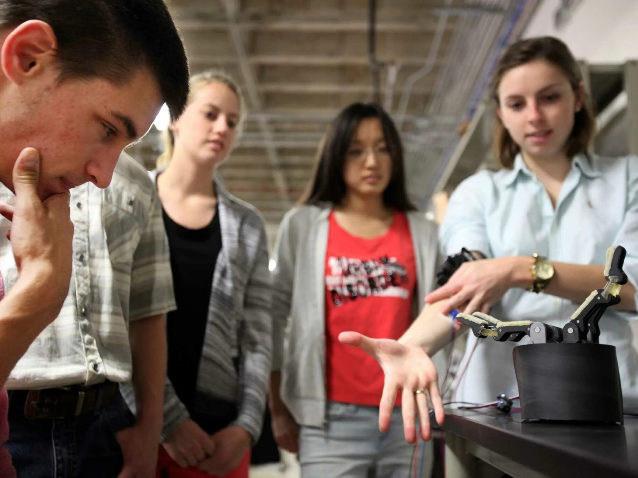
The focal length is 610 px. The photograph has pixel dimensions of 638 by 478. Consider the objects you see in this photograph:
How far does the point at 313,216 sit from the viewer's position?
5.95 ft

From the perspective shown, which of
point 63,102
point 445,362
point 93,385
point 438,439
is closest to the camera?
point 63,102

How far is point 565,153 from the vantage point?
56.1 inches

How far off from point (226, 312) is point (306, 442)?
1.29ft

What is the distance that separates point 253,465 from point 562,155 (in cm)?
331

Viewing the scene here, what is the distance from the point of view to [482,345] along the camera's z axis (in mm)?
1288

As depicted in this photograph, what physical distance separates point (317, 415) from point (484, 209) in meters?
0.66

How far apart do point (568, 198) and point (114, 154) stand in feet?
3.18

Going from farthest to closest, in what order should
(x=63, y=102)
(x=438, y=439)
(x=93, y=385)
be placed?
(x=438, y=439) → (x=93, y=385) → (x=63, y=102)

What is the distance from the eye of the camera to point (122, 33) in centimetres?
80

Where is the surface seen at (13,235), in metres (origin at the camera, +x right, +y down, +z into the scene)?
(-0.36, 0.00, 0.72)

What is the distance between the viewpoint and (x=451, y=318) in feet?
3.86

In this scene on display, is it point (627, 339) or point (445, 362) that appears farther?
point (445, 362)

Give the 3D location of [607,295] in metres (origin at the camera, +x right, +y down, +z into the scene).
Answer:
(0.38, 0.07, 0.80)

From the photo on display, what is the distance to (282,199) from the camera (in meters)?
7.88

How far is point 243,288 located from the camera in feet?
5.41

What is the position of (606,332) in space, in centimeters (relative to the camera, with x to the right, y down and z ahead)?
(56, 18, 118)

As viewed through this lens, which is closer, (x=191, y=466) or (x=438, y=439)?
(x=191, y=466)

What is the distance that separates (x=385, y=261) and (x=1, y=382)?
46.3 inches

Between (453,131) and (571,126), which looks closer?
(571,126)

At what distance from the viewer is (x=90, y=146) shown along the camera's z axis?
0.79 meters

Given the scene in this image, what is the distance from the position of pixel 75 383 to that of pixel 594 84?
1873 millimetres

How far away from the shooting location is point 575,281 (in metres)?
1.13
